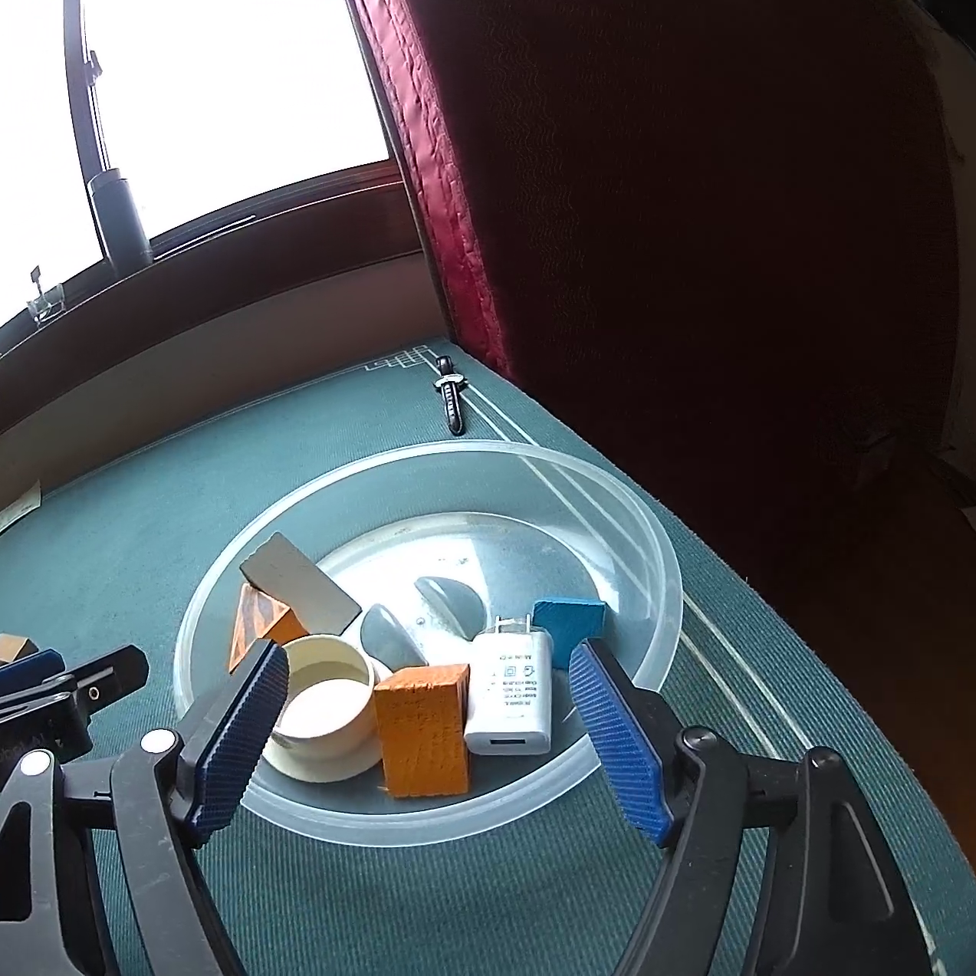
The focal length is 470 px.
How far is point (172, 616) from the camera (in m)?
0.268
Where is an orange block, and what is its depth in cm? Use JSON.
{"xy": [418, 704], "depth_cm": 15.6}
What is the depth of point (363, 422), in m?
0.439
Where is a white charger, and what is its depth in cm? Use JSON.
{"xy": [512, 655], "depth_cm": 16.8}
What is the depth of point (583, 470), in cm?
24.0
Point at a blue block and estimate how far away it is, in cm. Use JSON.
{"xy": [572, 621], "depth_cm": 18.5}
